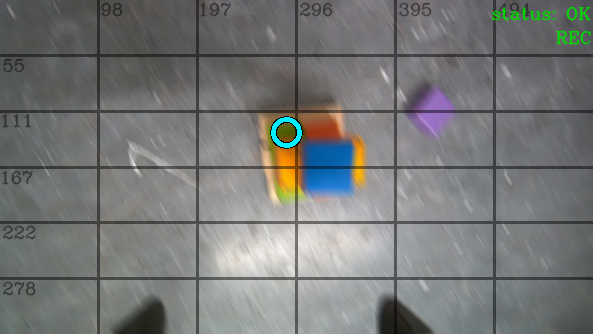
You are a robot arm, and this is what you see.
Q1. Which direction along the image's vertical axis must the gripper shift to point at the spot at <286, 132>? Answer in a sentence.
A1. In the gripper's camera frame, the direction toward the spot at <286, 132> is up.

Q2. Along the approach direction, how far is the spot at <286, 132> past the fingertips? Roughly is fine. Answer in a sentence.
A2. Measured along the approach axis, the fingertips are short of the spot at <286, 132> by 13cm.

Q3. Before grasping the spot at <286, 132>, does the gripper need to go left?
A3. No

